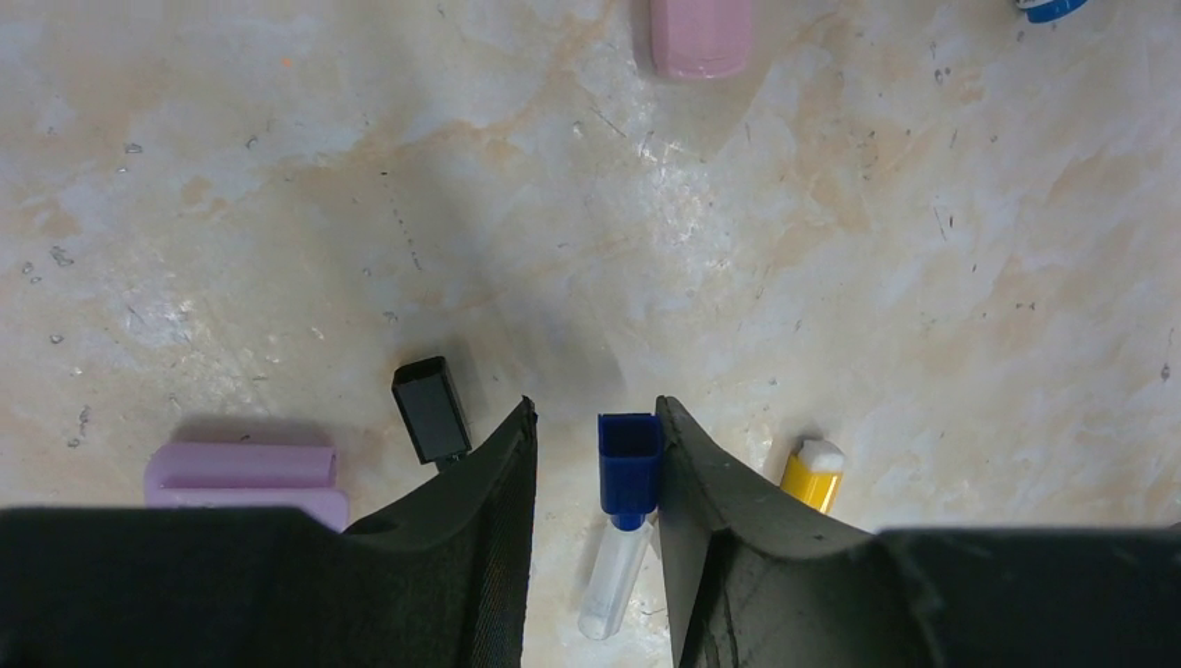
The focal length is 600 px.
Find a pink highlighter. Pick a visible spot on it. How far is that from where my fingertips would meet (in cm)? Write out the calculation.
Where the fingertips would meet: pixel (600, 412), depth ≈ 14.9 cm
Pink highlighter: pixel (702, 28), depth ≈ 12.5 cm
Ahead = object depth - fingertip depth = 12.5 - 14.9 = -2.4 cm
Right of the fingertips ≈ 2.1 cm
Down from the fingertips ≈ -8.3 cm
Distance = sqrt(ahead^2 + right^2 + down^2) = sqrt((-2.4)^2 + 2.1^2 + (-8.3)^2) = 8.9 cm
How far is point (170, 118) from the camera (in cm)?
12.1
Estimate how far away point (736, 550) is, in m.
0.065
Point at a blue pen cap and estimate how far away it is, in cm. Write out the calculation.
Location: (628, 432)
Opposite edges: (630, 414), (630, 530)
Apparent span = 530 - 414 = 116 px
Real span ≈ 2.8 cm
Distance = focal length * real span / apparent span = 600 * 2.8 / 116 = 14.5 cm
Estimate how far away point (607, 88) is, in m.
0.138
